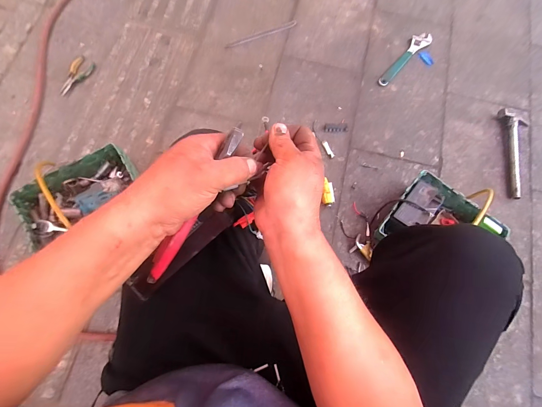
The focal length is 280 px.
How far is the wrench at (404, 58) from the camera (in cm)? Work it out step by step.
Edges: (426, 33), (384, 86)
Physical size parallel to the image plane ≈ 24.9 cm
Size in the image = sqrt((426 - 384)^2 + (86 - 33)^2) = 68 px
Distance = focal length * physical size / size in the image = 280 * 24.9 / 68 = 102.5 cm
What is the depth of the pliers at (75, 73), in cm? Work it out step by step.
Edges: (60, 93), (94, 62)
Physical size parallel to the image plane ≈ 15.9 cm
Size in the image = sqrt((94 - 60)^2 + (93 - 62)^2) = 46 px
Distance = focal length * physical size / size in the image = 280 * 15.9 / 46 = 96.8 cm
